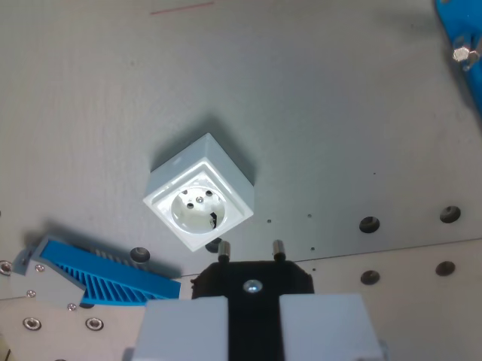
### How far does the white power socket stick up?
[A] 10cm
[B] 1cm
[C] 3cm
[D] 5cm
D

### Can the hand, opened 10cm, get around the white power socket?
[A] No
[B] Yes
B

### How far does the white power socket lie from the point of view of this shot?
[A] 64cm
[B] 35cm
B

